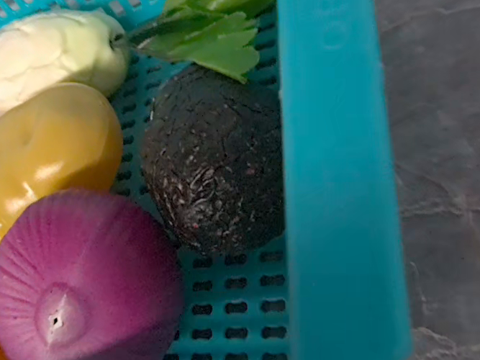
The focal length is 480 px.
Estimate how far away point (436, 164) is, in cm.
16.9
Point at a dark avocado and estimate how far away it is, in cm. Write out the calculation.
Location: (211, 142)
Edges: (210, 70), (214, 255)
Span in pixels = √((214 − 210)² + (255 − 70)²) = 185 px
Actual span ≈ 6.1 cm
Distance from the camera = focal length × actual span / span in pixels = 480 × 6.1 / 185 = 15.8 cm
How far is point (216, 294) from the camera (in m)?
0.188
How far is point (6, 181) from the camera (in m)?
0.205
